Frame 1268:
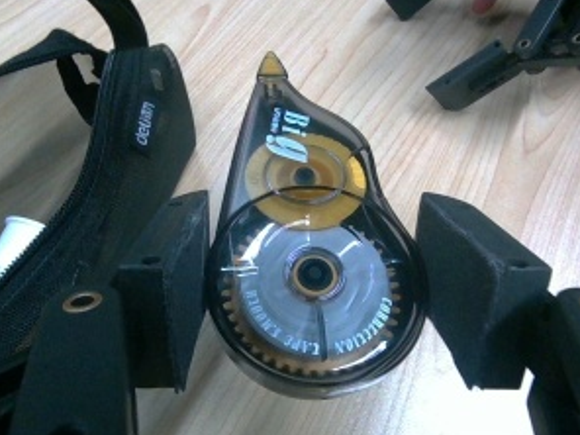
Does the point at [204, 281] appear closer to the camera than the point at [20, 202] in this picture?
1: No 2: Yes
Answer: 2
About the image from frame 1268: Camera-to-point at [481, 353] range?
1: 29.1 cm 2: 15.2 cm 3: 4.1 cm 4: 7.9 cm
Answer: 4
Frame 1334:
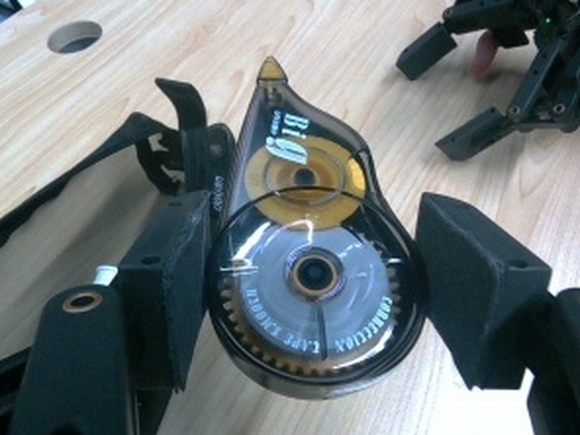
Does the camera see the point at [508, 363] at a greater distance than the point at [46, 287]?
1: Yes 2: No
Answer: 2
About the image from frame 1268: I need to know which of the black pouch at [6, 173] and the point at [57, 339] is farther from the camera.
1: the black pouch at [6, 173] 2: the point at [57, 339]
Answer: 1
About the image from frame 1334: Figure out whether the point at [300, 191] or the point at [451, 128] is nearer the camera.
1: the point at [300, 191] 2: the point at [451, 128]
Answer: 1
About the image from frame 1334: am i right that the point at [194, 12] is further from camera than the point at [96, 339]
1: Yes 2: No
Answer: 1
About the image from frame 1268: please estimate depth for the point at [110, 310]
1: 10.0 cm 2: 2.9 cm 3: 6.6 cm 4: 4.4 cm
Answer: 3
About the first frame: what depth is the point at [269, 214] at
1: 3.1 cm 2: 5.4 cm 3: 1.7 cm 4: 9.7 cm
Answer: 4
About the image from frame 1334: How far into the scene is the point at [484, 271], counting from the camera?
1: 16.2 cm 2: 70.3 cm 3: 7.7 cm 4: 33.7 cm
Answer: 3
